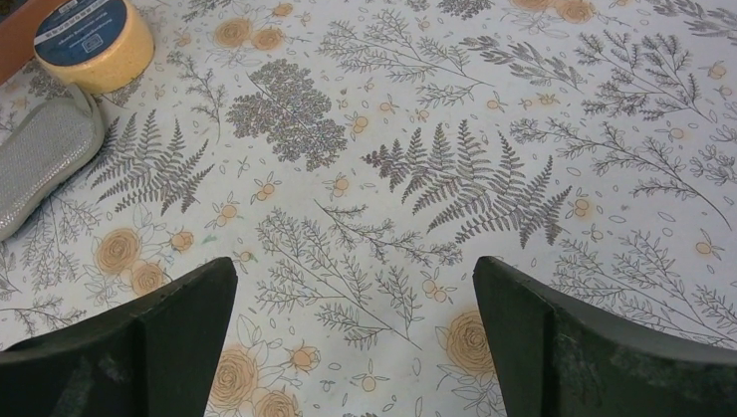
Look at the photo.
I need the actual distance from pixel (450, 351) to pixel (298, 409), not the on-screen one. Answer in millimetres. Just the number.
108
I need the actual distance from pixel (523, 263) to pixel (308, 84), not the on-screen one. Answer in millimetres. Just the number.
238
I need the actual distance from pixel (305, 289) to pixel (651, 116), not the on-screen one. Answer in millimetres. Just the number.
293
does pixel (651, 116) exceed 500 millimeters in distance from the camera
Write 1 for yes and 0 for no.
0
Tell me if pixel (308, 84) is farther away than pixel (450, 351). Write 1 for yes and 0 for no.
1
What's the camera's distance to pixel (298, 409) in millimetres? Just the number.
281
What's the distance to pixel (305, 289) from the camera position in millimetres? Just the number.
313
